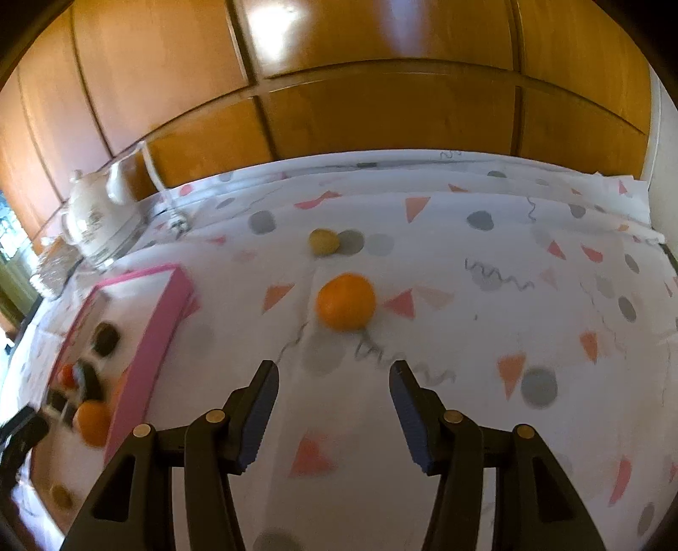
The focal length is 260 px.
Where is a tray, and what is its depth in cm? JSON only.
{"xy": [144, 303], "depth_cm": 23.1}
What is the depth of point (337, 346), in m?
0.17
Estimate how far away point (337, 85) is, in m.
0.27
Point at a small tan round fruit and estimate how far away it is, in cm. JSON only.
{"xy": [323, 242], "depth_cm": 22.8}
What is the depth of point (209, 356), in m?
0.18
